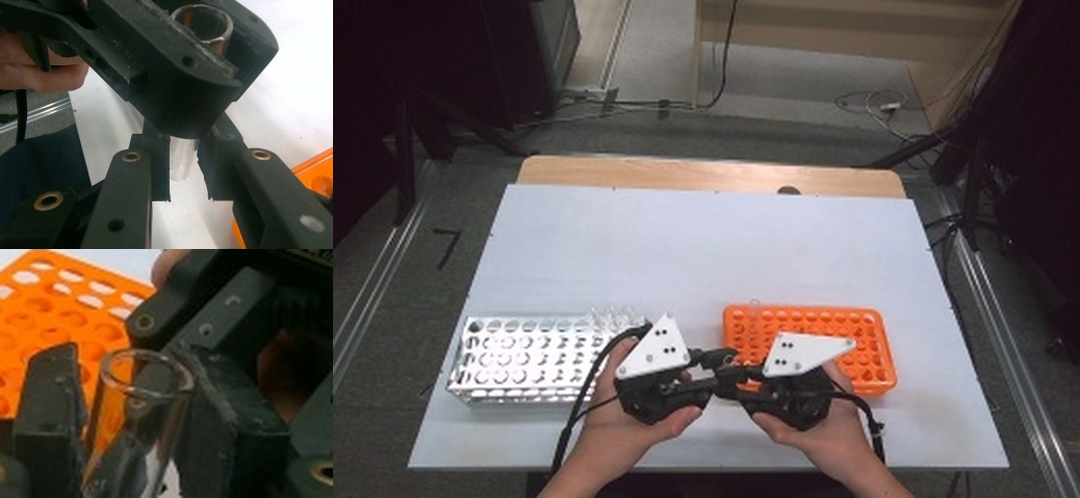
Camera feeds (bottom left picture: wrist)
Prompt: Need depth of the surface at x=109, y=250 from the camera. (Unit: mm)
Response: 485

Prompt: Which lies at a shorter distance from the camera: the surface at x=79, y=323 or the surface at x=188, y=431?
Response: surface at x=188, y=431

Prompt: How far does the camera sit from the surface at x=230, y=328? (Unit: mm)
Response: 136

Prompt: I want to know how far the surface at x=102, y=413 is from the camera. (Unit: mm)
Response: 85

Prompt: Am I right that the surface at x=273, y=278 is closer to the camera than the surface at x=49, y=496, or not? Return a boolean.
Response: False

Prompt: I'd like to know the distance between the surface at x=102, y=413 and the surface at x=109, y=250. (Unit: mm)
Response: 419

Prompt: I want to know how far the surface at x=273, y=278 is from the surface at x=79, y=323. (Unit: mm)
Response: 193

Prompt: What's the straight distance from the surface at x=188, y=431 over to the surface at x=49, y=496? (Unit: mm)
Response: 26

